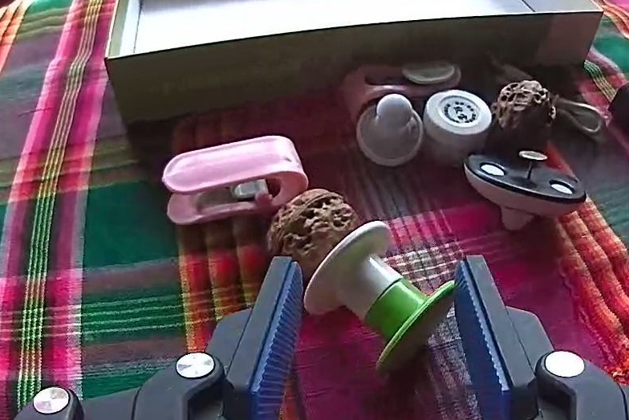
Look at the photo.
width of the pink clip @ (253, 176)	2.5 centimeters.
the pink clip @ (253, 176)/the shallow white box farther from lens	The shallow white box.
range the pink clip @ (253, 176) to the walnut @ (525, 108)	10.6 centimeters.
